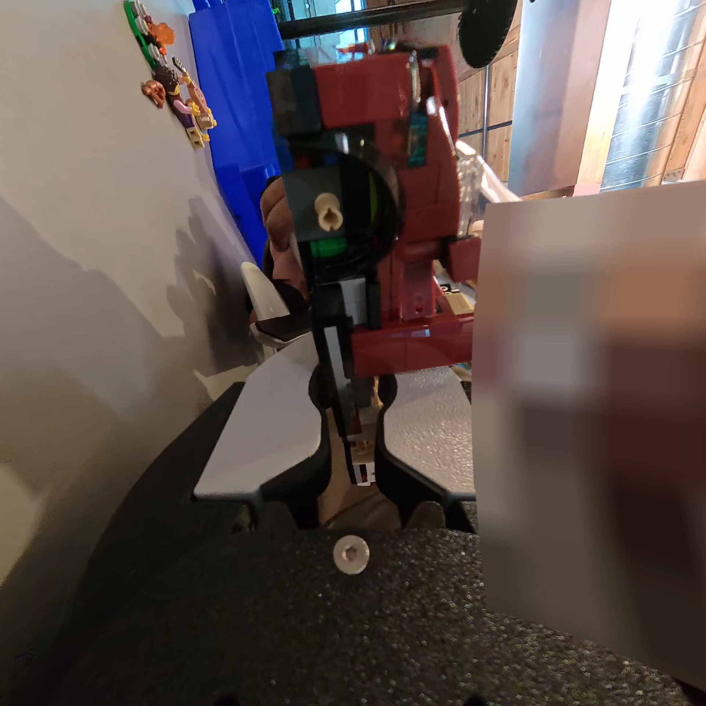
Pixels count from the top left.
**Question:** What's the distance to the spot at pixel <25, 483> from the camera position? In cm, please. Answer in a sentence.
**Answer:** The spot at pixel <25, 483> has a depth from the camera of 6 centimetres.

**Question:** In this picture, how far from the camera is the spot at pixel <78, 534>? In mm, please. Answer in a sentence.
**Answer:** The spot at pixel <78, 534> appears at a camera distance of 68 millimetres.

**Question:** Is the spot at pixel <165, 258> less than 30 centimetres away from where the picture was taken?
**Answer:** Yes.

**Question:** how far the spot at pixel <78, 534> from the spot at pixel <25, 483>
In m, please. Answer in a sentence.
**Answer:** Measured point to point, the spot at pixel <78, 534> and the spot at pixel <25, 483> are 0.02 metres apart.

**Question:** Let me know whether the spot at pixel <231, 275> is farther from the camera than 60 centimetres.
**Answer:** No.

